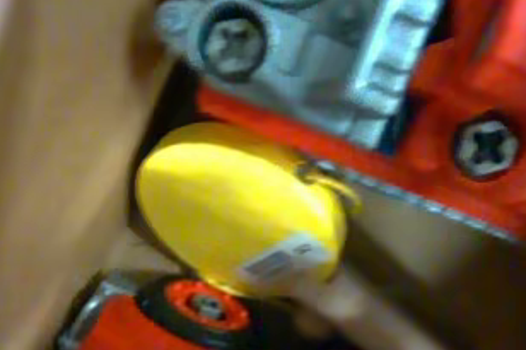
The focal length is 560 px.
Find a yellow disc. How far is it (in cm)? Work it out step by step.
Position in the image: (246, 217)
Endpoints: (162, 138), (321, 279)
Span in the image = √((321 - 162)² + (279 - 138)²) = 213 px
True span ≈ 4.8 cm
Distance from the camera = focal length · true span / span in the image = 560 · 4.8 / 213 = 12.6 cm
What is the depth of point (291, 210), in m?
0.119
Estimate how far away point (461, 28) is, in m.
0.079
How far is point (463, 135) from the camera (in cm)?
8.5
